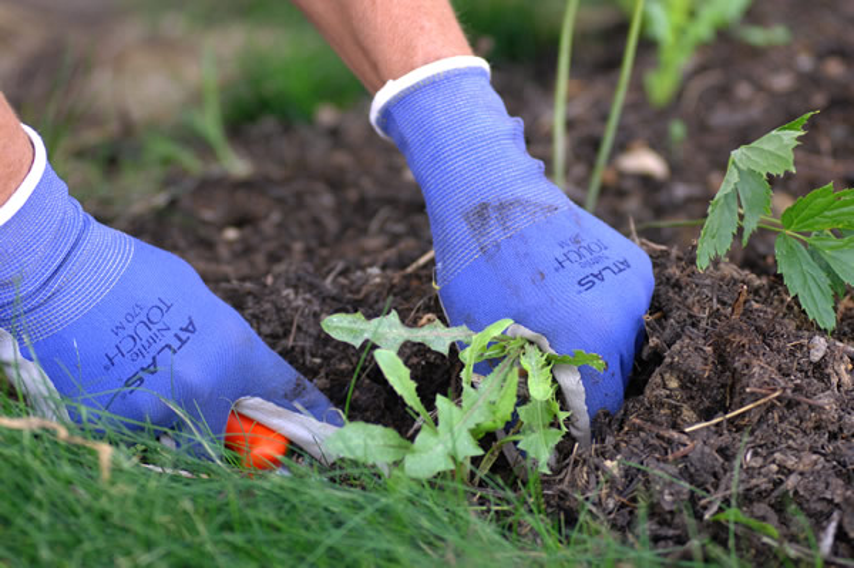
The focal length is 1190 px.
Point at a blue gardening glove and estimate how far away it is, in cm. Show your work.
Pixel: (517, 231)
Opposite edges: (406, 77), (622, 399)
Size in pixels = sqrt((622 - 406)^2 + (399 - 77)^2) = 388 px
Actual size: about 19.3 cm
Depth = focal length * actual size / size in pixels = 1190 * 19.3 / 388 = 59.2 cm
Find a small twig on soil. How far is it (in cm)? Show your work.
Pixel: (733, 413)
Opposite edges: (685, 432), (782, 393)
Size in pixels = sqrt((782 - 685)^2 + (432 - 393)^2) = 105 px
Actual size: about 4.6 cm
Depth = focal length * actual size / size in pixels = 1190 * 4.6 / 105 = 52.1 cm
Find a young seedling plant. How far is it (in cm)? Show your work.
Pixel: (473, 403)
Opposite edges: (333, 434), (601, 369)
Size in pixels = sqrt((601 - 333)^2 + (434 - 369)^2) = 276 px
Actual size: about 12.1 cm
Depth = focal length * actual size / size in pixels = 1190 * 12.1 / 276 = 52.2 cm
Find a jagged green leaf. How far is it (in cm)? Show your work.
Pixel: (392, 332)
Opposite edges: (320, 325), (470, 338)
Size in pixels = sqrt((470 - 320)^2 + (338 - 325)^2) = 151 px
Actual size: about 7.0 cm
Depth = focal length * actual size / size in pixels = 1190 * 7.0 / 151 = 55.2 cm
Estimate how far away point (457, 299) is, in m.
0.587
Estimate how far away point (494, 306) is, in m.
0.578
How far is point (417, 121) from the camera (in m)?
0.608
